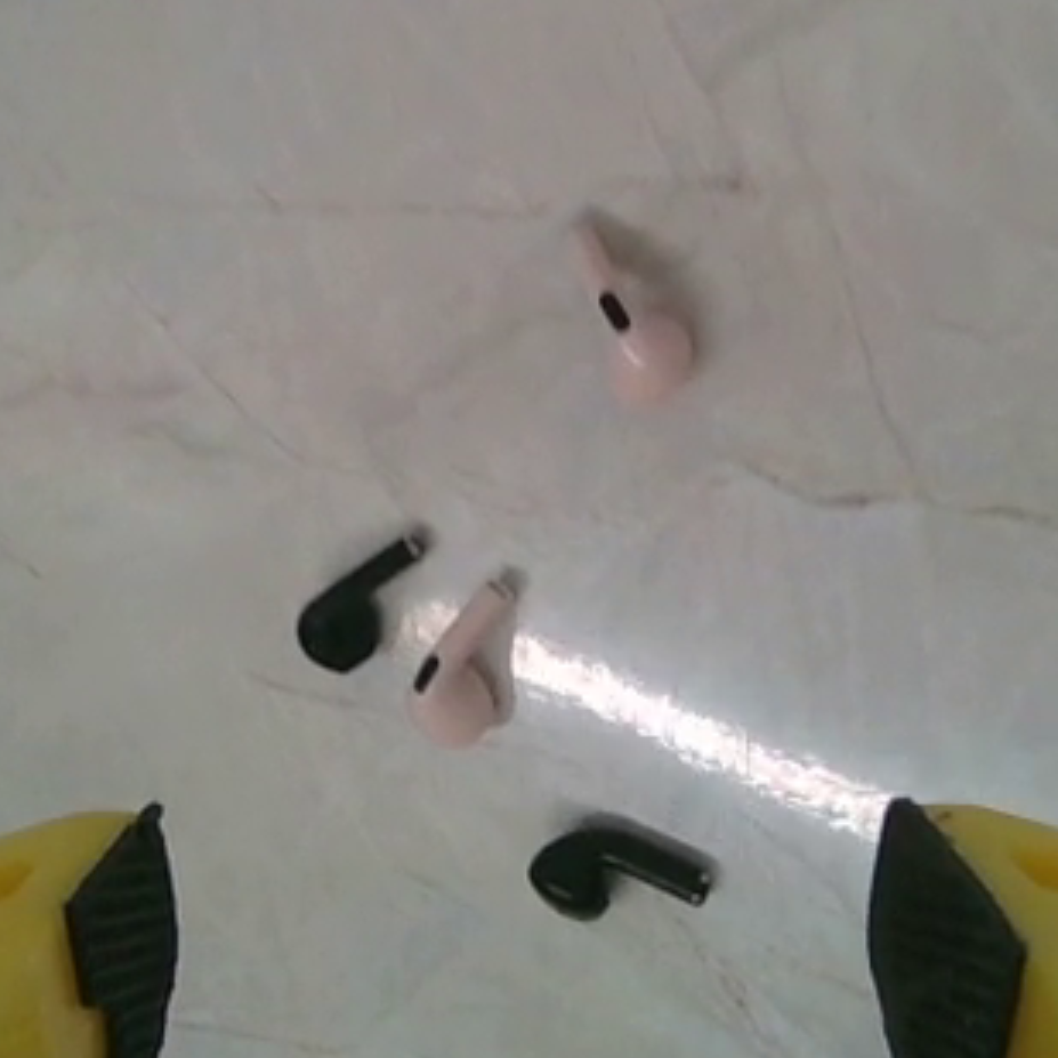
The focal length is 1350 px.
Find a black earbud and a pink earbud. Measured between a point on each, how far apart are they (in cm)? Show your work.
Black earbud: at (576, 864), depth ~ 24.0 cm
Pink earbud: at (457, 707), depth ~ 24.8 cm
Difference across the image ~ 3.4 cm
Depth difference = 24.8 - 24.0 = 0.8 cm
Straight-line distance = sqrt(difference across the image**2 + depth difference**2) = sqrt(3.4**2 + 0.8**2) = 3.5 cm
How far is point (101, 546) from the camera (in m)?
0.305
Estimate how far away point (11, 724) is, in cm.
32.8
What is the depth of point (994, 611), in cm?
20.4
